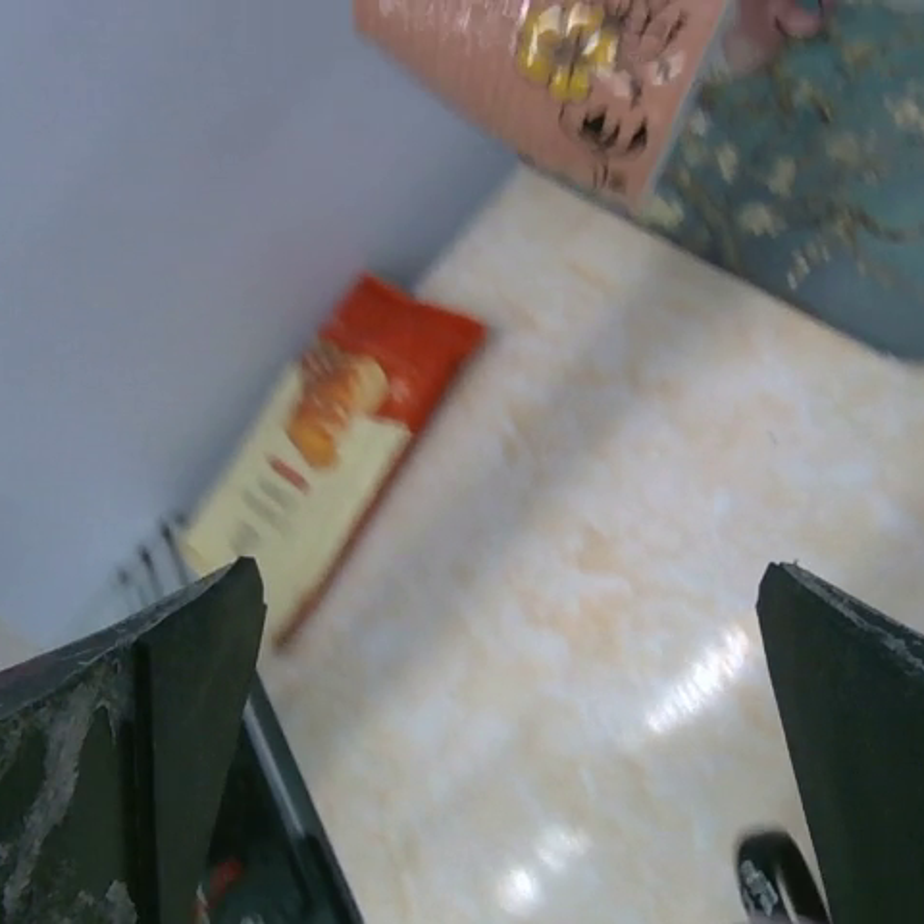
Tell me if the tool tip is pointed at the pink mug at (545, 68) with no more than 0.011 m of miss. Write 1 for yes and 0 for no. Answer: 0
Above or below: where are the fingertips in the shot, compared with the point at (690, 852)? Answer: Above.
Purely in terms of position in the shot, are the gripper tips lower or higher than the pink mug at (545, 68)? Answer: Lower.
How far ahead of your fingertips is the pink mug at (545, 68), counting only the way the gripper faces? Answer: 15.4 cm.
